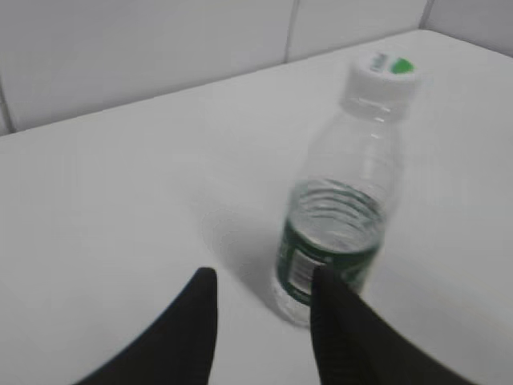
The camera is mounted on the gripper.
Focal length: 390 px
My hand camera: how far up or down to the cap at pixel [384, 80] from my aim?
Answer: Nudge it 52 millimetres up.
Please report the left/right offset of the bottle at pixel [341, 217] from the gripper.
Answer: Roughly 40 millimetres to the right.
In the approach direction, what's the distance between the fingertips and the bottle at pixel [341, 217]?
Answer: Around 79 millimetres to go.
